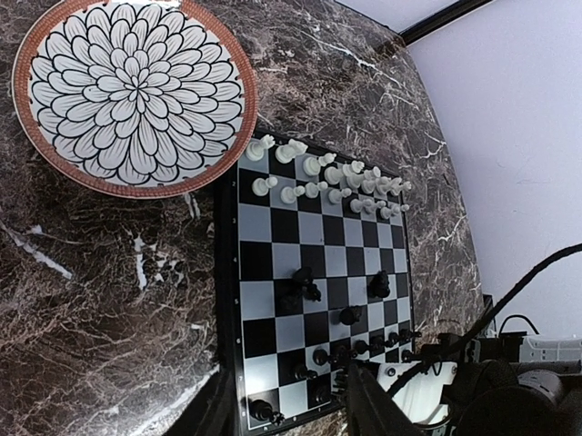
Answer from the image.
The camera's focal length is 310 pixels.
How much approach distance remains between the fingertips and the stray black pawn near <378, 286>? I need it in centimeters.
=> approximately 21.4 centimeters
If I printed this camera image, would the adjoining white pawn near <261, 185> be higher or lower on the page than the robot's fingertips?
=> higher
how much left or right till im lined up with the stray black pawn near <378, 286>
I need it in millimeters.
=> right by 104 millimeters
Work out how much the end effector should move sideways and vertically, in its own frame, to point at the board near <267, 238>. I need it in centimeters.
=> left by 1.7 centimeters / down by 3.7 centimeters
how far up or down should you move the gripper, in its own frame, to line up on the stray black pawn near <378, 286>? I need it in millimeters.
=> down by 119 millimeters
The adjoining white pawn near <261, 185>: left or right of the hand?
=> left
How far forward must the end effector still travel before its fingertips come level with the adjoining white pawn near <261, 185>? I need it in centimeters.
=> approximately 19.2 centimeters
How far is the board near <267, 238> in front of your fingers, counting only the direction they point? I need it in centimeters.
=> approximately 17.6 centimeters
